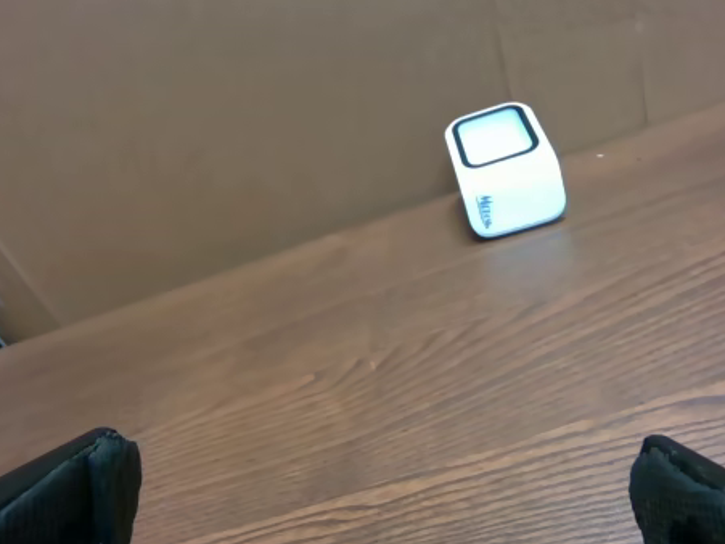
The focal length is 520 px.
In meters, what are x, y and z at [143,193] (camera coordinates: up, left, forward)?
(0.093, 0.260, 0.631)

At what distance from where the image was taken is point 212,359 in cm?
47.5

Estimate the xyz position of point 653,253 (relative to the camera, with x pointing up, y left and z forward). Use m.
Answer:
(0.014, -0.220, 0.385)

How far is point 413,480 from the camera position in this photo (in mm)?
292

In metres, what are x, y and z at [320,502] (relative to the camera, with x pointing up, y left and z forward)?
(-0.134, 0.024, 0.302)

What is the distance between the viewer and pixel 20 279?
0.696 m

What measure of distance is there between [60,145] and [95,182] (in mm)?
53

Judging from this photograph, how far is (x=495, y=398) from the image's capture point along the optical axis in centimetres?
32.1

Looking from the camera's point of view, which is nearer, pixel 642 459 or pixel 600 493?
pixel 642 459

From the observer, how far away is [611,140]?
577 mm

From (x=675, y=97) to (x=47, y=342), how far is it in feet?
2.591

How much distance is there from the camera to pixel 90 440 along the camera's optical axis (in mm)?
88

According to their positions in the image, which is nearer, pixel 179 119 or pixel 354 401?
pixel 354 401

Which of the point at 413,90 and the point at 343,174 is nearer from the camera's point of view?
the point at 413,90

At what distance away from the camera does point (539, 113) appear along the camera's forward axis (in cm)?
57.8

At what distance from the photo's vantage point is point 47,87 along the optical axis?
57.1 centimetres

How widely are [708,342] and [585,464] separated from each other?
0.112m

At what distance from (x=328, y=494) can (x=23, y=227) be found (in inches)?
22.28

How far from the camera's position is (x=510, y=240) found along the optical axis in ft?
1.550

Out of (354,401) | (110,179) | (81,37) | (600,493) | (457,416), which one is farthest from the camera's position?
(110,179)

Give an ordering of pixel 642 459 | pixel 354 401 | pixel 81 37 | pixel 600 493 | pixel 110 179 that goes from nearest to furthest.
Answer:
pixel 642 459
pixel 600 493
pixel 354 401
pixel 81 37
pixel 110 179

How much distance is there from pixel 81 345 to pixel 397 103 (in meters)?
0.449

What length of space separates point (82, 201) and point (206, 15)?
0.273 metres
